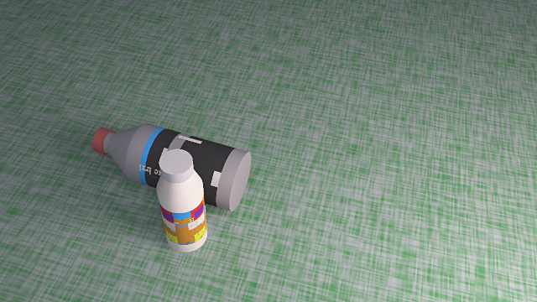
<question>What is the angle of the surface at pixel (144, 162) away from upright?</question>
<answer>38 degrees</answer>
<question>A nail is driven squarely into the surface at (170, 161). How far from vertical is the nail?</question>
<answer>0 degrees</answer>
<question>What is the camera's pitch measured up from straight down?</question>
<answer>41 degrees</answer>
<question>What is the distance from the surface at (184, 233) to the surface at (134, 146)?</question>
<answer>11.3 centimetres</answer>
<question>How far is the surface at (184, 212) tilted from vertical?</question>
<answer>0 degrees</answer>
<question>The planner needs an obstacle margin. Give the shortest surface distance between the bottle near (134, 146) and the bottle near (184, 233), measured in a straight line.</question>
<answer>0.7 centimetres</answer>
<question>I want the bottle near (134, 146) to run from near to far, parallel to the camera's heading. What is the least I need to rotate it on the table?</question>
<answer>74 degrees</answer>
